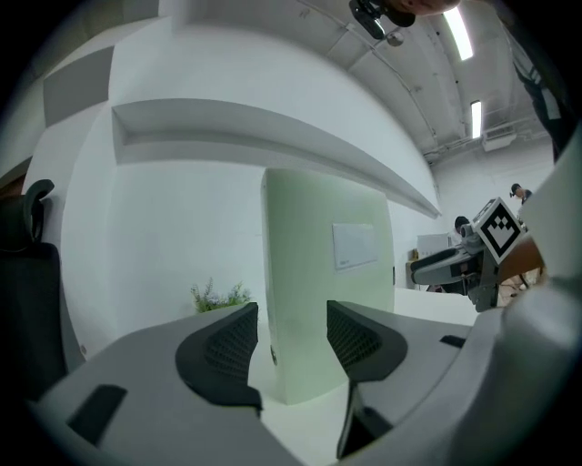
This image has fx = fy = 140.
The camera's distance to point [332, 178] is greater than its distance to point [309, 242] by 2.3 cm.
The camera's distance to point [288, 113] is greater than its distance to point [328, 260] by 27.5 cm.
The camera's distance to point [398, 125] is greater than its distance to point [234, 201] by 84.7 cm.
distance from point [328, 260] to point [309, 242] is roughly 3.3 cm
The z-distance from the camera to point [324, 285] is 14.8 cm.
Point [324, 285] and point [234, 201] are 43.5 cm apart.
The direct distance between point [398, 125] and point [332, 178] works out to 231.8 cm.
